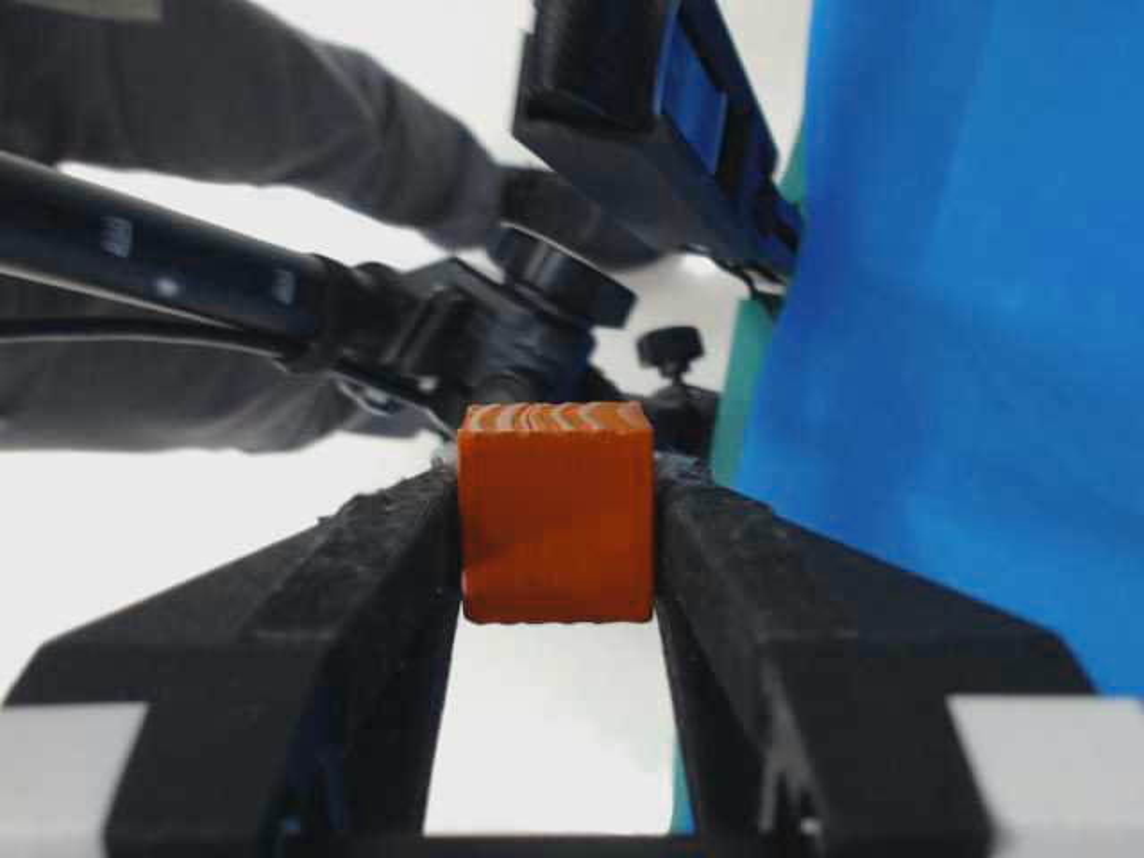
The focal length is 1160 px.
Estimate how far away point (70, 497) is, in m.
1.405
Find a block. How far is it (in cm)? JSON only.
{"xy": [558, 496], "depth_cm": 14.6}
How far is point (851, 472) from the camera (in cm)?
42.2
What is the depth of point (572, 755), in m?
1.250
